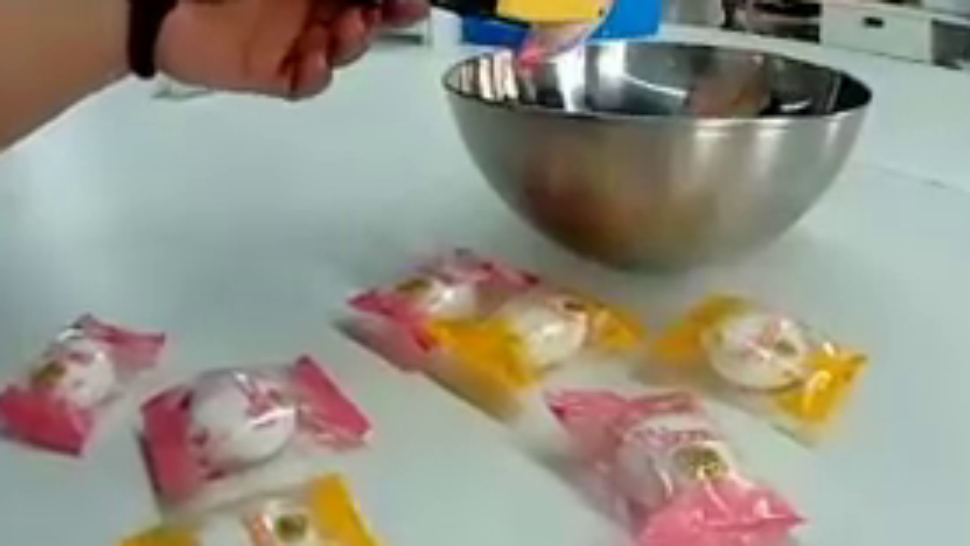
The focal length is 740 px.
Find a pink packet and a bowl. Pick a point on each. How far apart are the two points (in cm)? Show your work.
Pink packet: pixel (92, 365), depth: about 24.3 cm
Bowl: pixel (653, 155), depth: about 26.1 cm
Gap in the image plane: about 22.4 cm
Depth gap = 26.1 - 24.3 = 1.8 cm
Total distance = sqrt(gap in the image plane^2 + depth gap^2) = sqrt(22.4^2 + 1.8^2) = 22.5 cm
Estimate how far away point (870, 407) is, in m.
0.24
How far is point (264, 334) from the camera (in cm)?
29.8
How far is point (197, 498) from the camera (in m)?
0.20
